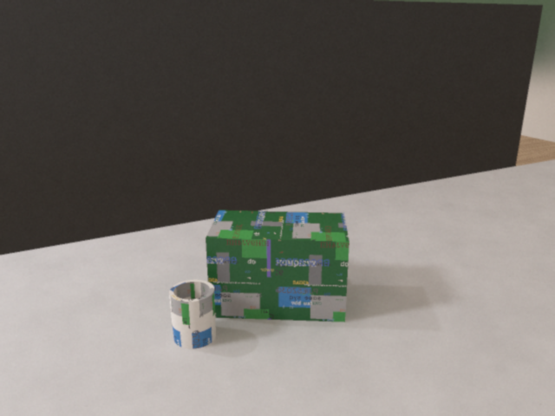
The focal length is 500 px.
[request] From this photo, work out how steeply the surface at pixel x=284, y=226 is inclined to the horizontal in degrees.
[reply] 0 deg
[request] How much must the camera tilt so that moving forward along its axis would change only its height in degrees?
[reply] 70 deg
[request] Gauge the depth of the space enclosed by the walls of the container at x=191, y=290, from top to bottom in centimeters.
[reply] 4 centimeters
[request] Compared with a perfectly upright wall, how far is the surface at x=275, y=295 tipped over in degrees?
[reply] 0 deg
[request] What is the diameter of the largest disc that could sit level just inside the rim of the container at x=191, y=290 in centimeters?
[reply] 3 centimeters
